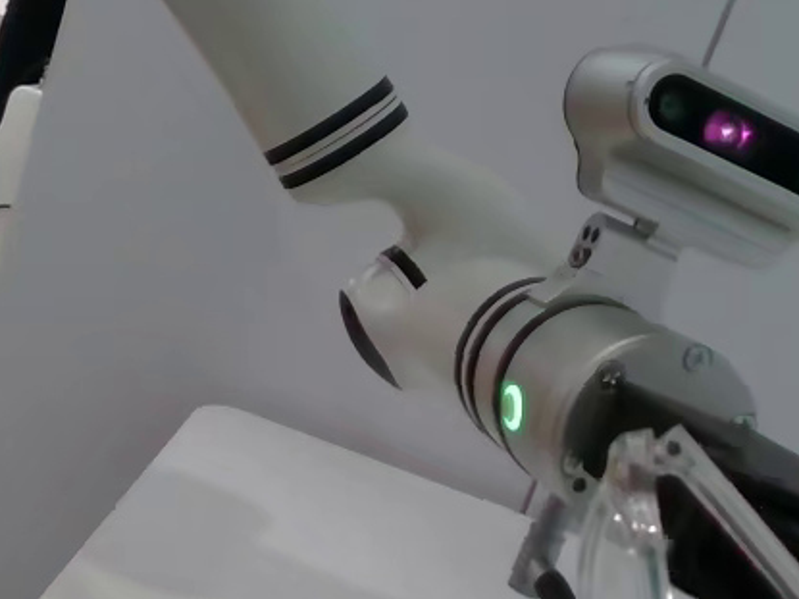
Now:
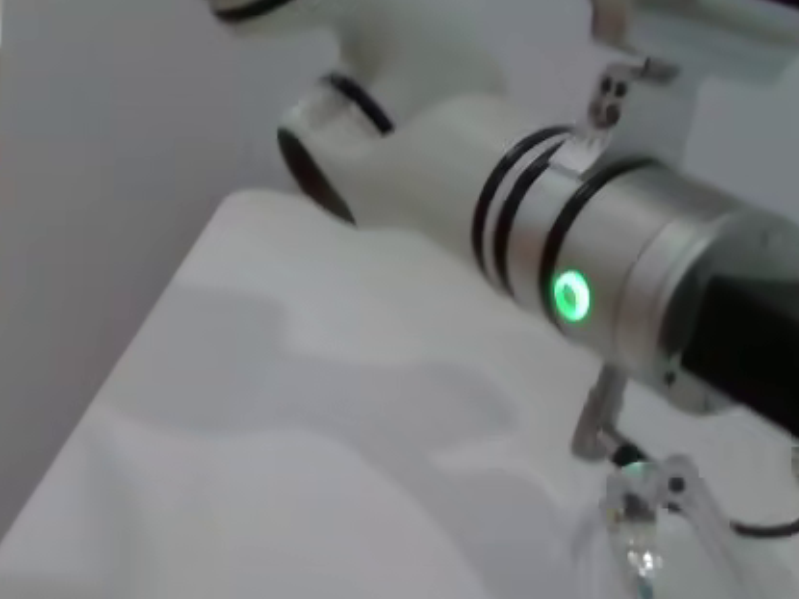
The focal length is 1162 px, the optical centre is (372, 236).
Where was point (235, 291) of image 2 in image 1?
[210, 479]
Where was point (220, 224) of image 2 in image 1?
[195, 423]
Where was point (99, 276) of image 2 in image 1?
[55, 483]
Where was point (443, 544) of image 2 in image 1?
out of view
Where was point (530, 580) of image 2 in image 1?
out of view
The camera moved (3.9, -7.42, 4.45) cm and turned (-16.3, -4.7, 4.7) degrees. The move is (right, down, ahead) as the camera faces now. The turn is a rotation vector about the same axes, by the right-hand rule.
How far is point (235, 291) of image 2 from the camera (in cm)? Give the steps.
In image 1: (210, 479)
Lens distortion: small
With the camera's turn undone = (210, 479) rotated by (16.3, 4.7, -4.7) degrees = (315, 153)
Disparity in y = 153 - 291 = -138 px
Pixels from centre = 153 - 236 = -83 px
Depth = (focal length * move down - pixels from centre * move ahead) / disparity = (1162 * (-7.42) - (-83) * 4.45) / (-138) = (-8622.04 - (-369.35)) / (-138) = -8252.69 / (-138) = 59.8 cm
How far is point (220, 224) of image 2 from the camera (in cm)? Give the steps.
In image 1: (195, 423)
Lens distortion: small
With the camera's turn undone = (195, 423) rotated by (16.3, 4.7, -4.7) degrees = (295, 100)
Disparity in y = 100 - 224 = -124 px
Pixels from centre = 100 - 236 = -136 px
Depth = (focal length * move down - pixels from centre * move ahead) / disparity = (1162 * (-7.42) - (-136) * 4.45) / (-124) = (-8622.04 - (-605.2)) / (-124) = -8016.84 / (-124) = 64.7 cm
